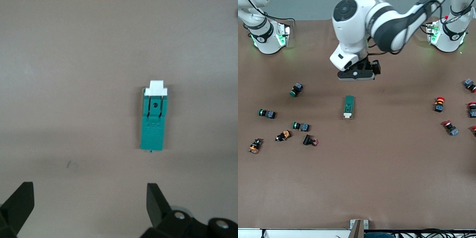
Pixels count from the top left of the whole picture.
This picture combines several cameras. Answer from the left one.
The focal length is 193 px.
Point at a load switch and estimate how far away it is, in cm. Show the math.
Location: (154, 119)
Opposite edges: (152, 151), (156, 80)
Size in pixels = sqrt((156 - 152)^2 + (151 - 80)^2) = 71 px
Real size: about 13.5 cm
Distance = focal length * real size / size in pixels = 193 * 13.5 / 71 = 36.7 cm
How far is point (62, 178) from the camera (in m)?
0.447
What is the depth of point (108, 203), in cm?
43.9
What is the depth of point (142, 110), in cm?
37.3
